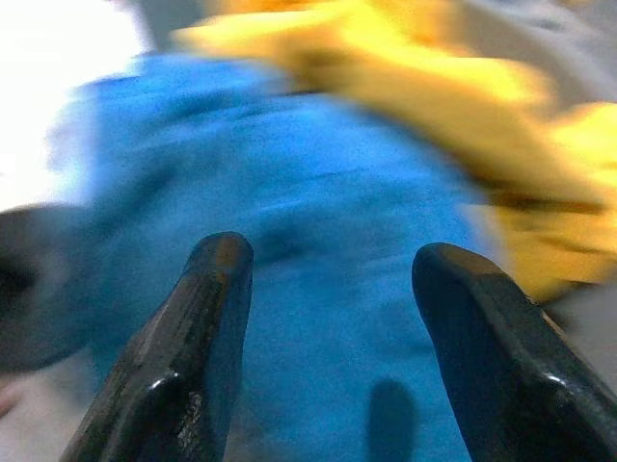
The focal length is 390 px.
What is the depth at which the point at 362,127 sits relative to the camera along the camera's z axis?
159 millimetres

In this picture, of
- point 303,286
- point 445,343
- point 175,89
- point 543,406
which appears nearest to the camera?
point 543,406

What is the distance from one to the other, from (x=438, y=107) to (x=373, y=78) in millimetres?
32

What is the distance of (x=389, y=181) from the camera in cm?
14.5

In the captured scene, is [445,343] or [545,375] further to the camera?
[445,343]

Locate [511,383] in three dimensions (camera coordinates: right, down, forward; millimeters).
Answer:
(32, 24, 61)

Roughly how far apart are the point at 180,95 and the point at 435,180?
108 millimetres

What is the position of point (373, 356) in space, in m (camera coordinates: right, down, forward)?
(0.021, 0.041, 0.126)

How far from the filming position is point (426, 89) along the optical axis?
169 millimetres

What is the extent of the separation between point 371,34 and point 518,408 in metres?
0.156

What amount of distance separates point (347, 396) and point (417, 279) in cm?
4.6

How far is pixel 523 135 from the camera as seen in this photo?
0.179 m

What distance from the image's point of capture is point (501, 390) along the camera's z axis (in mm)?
64

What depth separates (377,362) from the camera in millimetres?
126

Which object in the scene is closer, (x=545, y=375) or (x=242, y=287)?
(x=545, y=375)

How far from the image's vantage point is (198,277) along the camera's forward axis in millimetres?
74

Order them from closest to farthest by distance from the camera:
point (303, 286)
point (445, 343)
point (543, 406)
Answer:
point (543, 406)
point (445, 343)
point (303, 286)

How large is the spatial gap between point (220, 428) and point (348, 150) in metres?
0.108

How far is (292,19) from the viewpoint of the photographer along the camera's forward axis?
0.177m

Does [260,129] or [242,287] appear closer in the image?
[242,287]

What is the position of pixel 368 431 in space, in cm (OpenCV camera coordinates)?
(1.8, 6.0, 11.7)

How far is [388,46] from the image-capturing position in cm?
16.4

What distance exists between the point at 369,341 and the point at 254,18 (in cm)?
15.4
